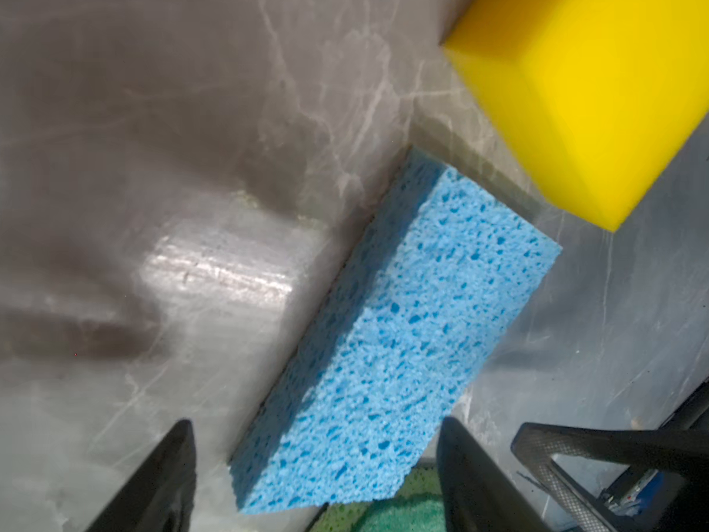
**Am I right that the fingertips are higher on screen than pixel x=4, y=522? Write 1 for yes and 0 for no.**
1

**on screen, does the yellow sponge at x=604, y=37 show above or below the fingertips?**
above

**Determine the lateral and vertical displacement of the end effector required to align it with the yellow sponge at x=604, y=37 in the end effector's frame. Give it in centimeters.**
right 6.7 cm / up 8.1 cm

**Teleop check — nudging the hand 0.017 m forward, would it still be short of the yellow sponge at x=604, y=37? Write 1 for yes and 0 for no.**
1

